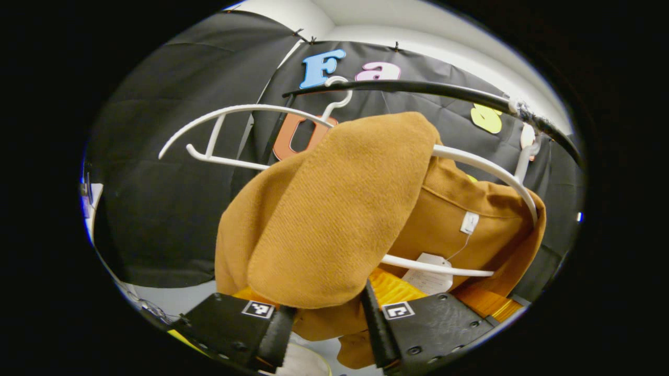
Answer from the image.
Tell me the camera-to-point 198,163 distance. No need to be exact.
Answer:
It's roughly 0.60 m from the lens.
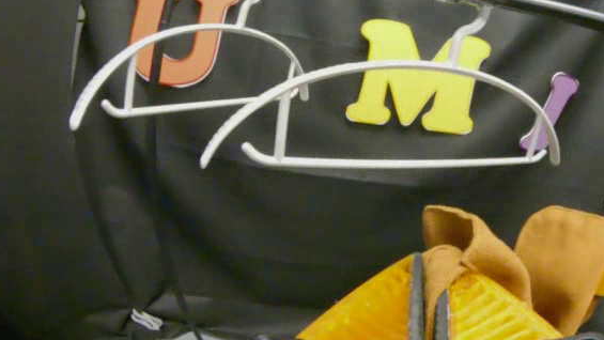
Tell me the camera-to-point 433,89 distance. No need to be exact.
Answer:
It's roughly 0.75 m from the lens.
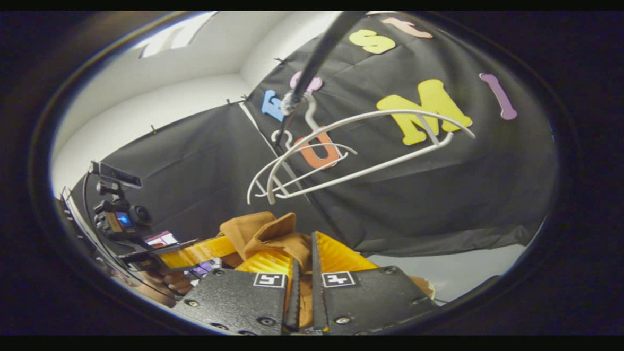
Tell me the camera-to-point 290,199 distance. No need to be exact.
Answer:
It's roughly 1.01 m from the lens.
